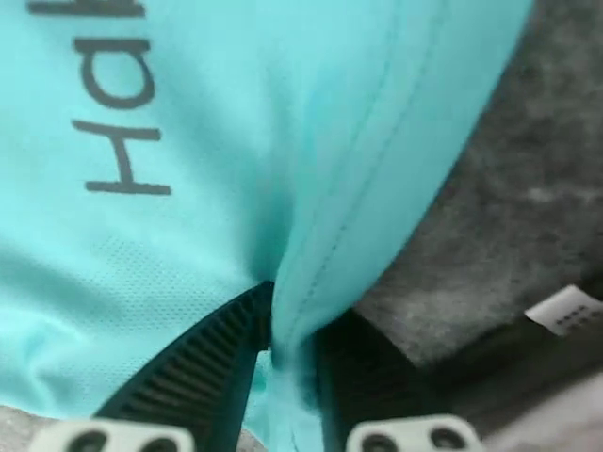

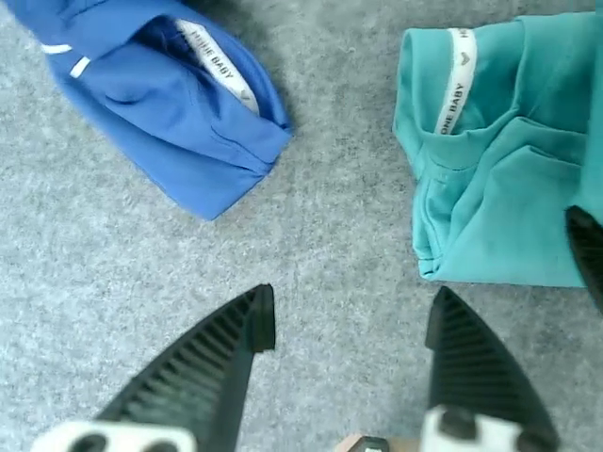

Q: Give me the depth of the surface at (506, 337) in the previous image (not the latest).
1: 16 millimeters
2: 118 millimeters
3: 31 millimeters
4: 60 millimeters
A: 2: 118 millimeters
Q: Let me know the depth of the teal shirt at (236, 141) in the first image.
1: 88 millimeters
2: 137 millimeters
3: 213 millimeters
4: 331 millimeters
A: 1: 88 millimeters
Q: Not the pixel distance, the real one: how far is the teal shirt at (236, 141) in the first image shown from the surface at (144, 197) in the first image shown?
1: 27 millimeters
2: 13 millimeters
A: 1: 27 millimeters
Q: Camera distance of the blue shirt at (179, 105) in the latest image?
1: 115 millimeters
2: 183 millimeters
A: 2: 183 millimeters
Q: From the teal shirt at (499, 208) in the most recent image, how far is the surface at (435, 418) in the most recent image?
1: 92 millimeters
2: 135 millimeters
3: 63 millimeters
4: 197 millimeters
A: 2: 135 millimeters
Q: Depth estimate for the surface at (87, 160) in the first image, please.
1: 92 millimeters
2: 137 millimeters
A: 1: 92 millimeters
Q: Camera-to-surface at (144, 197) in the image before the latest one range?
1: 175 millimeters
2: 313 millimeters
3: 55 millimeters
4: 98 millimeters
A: 4: 98 millimeters
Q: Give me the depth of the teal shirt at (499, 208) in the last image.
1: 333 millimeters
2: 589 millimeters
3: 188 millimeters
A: 3: 188 millimeters
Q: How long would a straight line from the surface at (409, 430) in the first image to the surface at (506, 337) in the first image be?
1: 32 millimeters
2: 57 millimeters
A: 2: 57 millimeters
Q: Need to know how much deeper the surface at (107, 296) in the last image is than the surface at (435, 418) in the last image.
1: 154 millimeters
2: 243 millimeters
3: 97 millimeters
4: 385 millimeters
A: 1: 154 millimeters
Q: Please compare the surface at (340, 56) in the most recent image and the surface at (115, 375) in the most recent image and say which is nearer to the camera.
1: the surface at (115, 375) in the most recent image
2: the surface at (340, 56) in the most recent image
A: 2: the surface at (340, 56) in the most recent image
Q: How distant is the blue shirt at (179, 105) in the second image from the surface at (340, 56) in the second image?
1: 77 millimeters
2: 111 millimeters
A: 1: 77 millimeters
